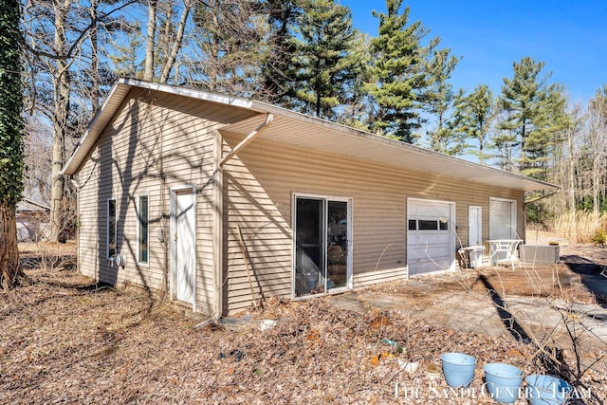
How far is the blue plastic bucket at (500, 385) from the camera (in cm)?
284.0
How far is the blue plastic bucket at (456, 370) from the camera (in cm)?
304.1
